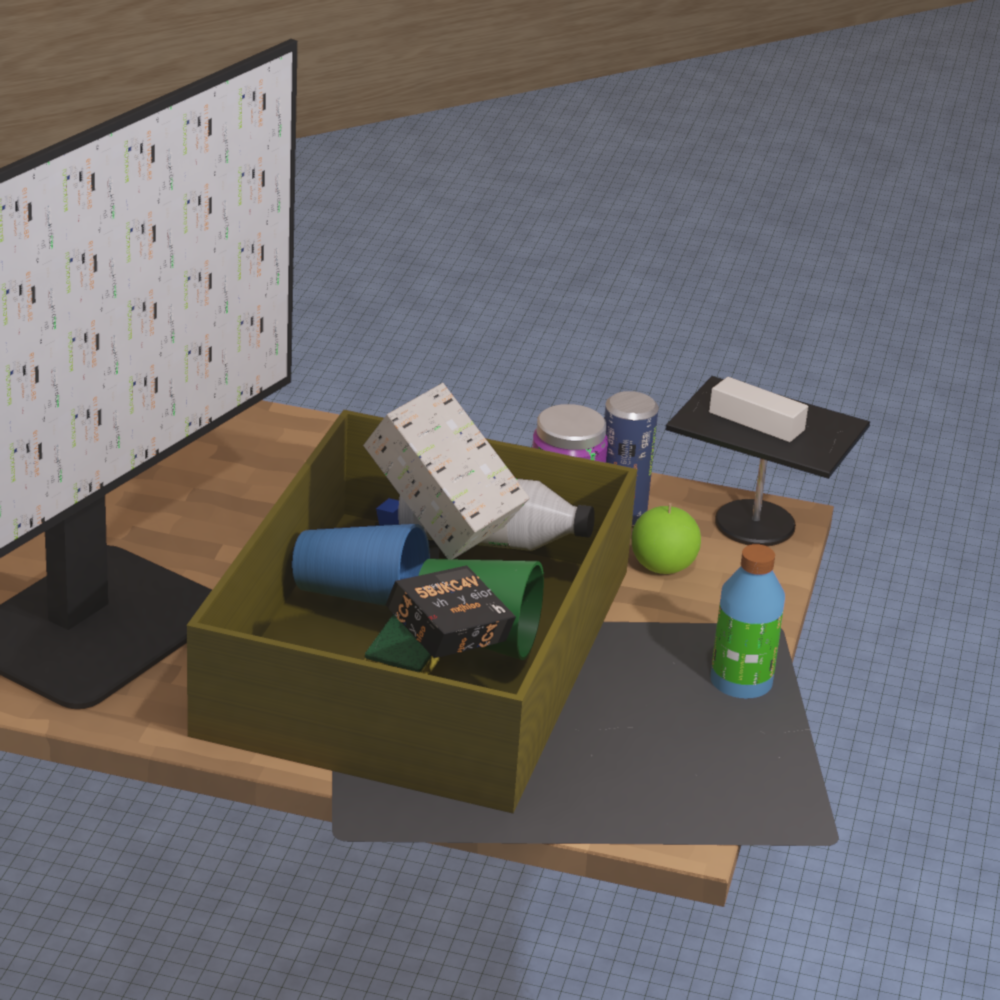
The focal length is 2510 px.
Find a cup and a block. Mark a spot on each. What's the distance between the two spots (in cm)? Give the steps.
Cup: at (359, 560), depth ≈ 232.4 cm
Block: at (758, 409), depth ≈ 247.6 cm
Gap across the image ≈ 41.2 cm
Depth gap = 247.6 − 232.4 = 15.2 cm
Straight-line distance = √(gap across the image² + depth gap²) = √(41.2² + 15.2²) = 43.9 cm
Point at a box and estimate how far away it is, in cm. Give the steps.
Position in the image: (450, 611)
Opposite edges: (402, 622), (498, 599)
Size in the image = √((498 − 402)² + (622 − 599)²) = 99 px
Physical size ≈ 9.1 cm
Distance = focal length × physical size ÷ size in the image = 2510 × 9.1 ÷ 99 = 230.7 cm
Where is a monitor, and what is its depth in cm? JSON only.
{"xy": [134, 350], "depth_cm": 224.3}
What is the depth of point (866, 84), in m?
5.36
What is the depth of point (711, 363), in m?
4.26
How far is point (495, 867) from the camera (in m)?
3.12
